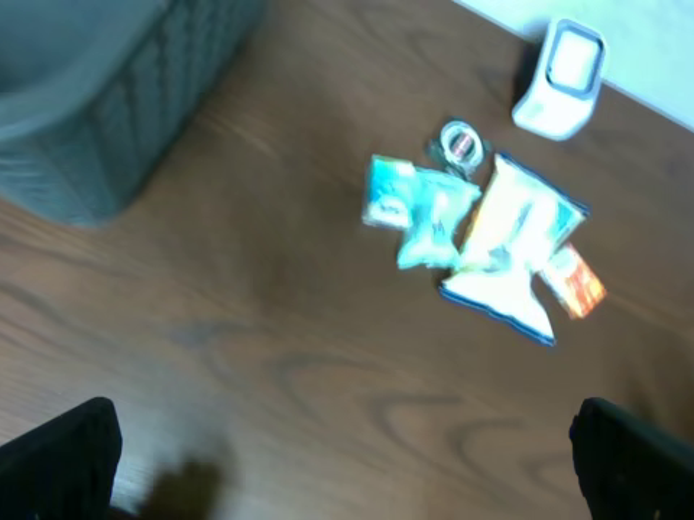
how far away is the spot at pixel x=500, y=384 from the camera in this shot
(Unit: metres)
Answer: 0.536 m
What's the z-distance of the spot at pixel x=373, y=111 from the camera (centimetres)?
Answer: 58.1 cm
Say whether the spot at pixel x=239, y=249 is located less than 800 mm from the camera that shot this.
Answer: yes
